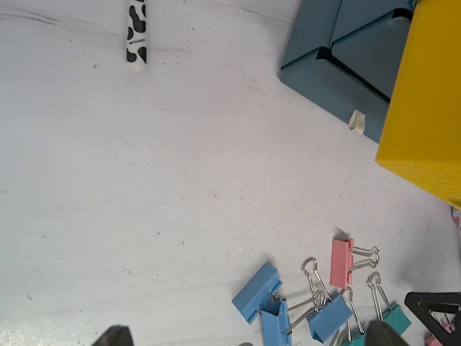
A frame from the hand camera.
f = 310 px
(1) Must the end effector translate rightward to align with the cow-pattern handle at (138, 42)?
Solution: No
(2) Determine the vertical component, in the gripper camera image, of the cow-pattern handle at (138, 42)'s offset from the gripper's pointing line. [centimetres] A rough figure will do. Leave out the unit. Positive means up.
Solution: +6
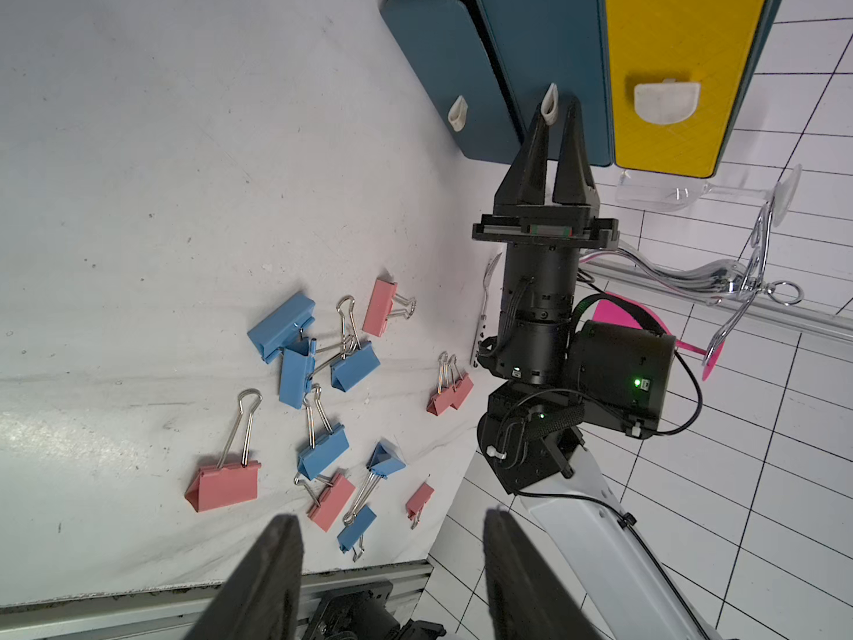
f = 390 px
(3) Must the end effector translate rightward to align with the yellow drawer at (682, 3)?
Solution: Yes
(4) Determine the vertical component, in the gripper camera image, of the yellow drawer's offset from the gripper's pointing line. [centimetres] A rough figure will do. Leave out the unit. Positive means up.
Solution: +13
